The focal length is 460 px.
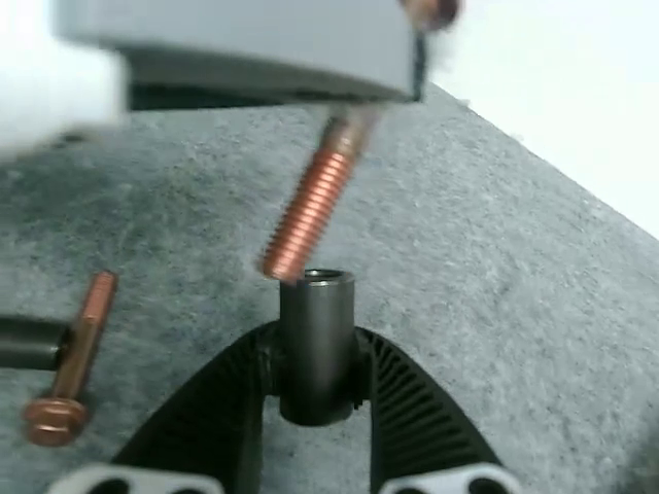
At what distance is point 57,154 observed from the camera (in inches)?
9.71

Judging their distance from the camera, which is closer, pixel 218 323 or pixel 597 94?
pixel 218 323

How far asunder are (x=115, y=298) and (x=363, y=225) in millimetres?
143

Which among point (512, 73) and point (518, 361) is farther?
point (512, 73)

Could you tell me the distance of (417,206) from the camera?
12.45 inches

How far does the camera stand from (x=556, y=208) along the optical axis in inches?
14.73

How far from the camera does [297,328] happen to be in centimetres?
11.1

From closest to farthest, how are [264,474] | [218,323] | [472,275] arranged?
[264,474] < [218,323] < [472,275]

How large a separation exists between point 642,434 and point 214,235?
24.5cm

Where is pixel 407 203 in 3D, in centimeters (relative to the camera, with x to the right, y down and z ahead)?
(4.5, -3.0, 31.6)

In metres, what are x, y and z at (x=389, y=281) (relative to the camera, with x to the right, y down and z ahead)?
(0.027, 0.019, 0.259)

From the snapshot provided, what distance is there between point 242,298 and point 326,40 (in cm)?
17.2

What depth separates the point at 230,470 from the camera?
75 mm

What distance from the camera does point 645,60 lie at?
35.3cm

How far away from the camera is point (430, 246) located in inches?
11.47

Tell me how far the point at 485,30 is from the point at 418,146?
143mm

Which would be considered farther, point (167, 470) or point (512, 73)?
point (512, 73)

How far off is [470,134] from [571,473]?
0.946ft

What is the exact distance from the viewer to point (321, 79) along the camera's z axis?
7.0 centimetres

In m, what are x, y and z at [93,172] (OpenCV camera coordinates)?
(-0.131, -0.040, 0.246)

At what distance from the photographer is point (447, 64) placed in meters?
0.46

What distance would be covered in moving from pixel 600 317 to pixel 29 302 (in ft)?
1.02

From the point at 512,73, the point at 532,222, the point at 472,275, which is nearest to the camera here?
the point at 472,275
